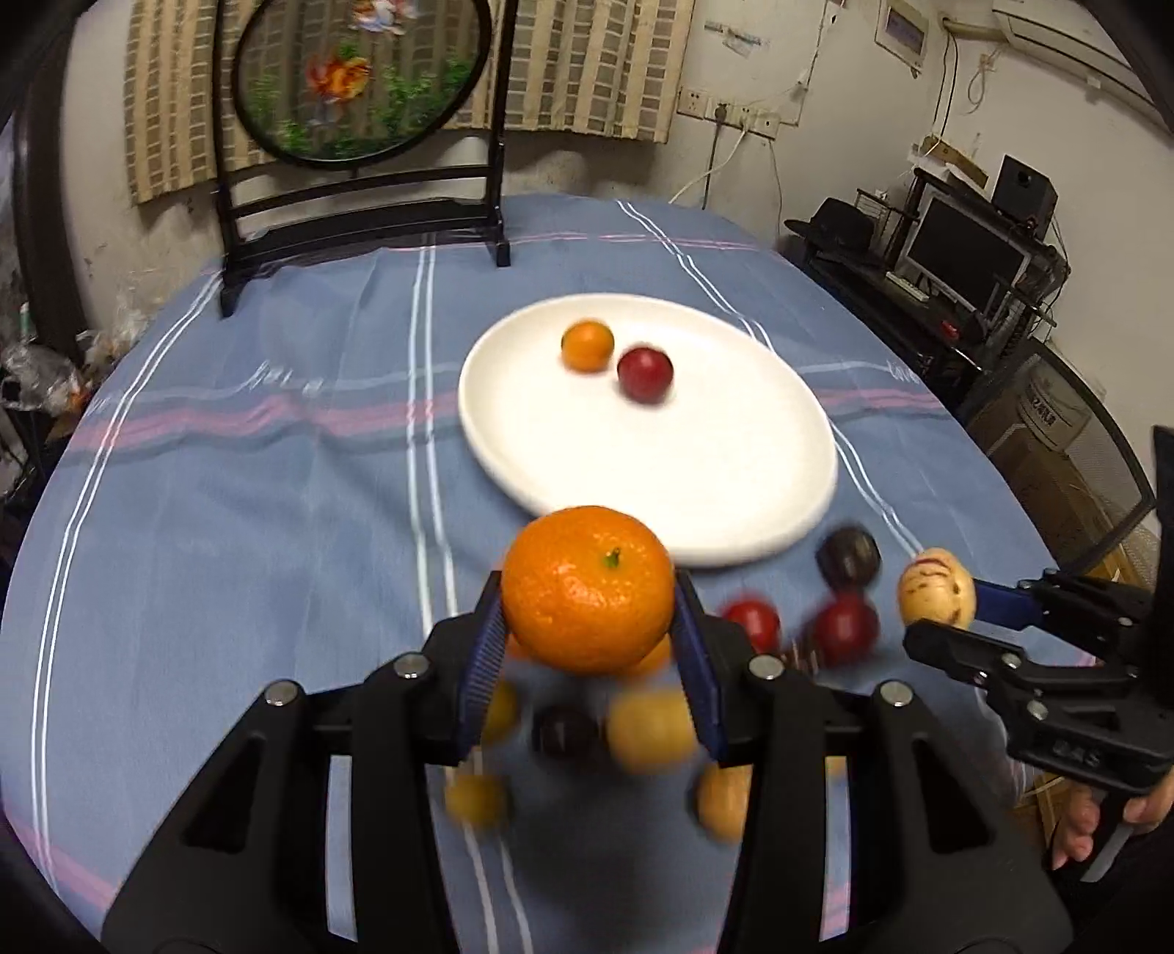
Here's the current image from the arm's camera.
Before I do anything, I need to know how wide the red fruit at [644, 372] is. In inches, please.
1.5 inches
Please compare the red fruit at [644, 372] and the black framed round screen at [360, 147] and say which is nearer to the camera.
the red fruit
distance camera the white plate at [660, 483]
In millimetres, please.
272 millimetres
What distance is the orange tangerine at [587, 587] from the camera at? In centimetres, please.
9.7 centimetres
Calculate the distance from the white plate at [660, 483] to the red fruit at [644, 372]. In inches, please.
3.1 inches
